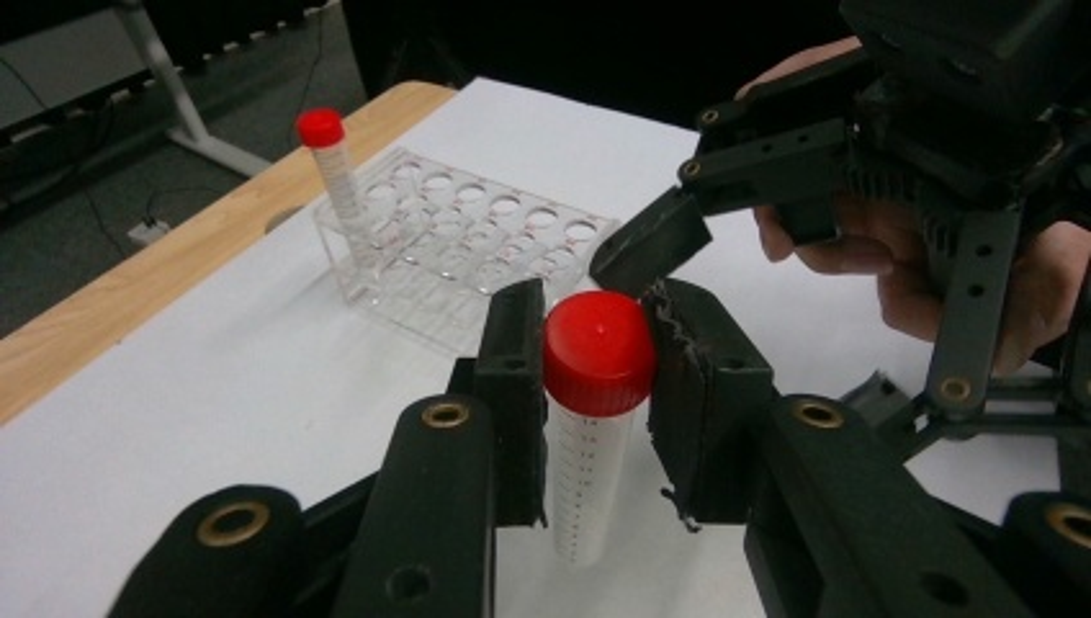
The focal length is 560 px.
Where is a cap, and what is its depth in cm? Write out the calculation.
Location: (595, 346)
Edge pixels: (599, 292), (599, 415)
Span in the image = 415 - 292 = 123 px
Real span: about 2.0 cm
Depth = focal length * real span / span in the image = 560 * 2.0 / 123 = 9.1 cm
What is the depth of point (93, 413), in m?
0.310
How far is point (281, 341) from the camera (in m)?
0.345
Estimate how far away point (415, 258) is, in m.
0.293
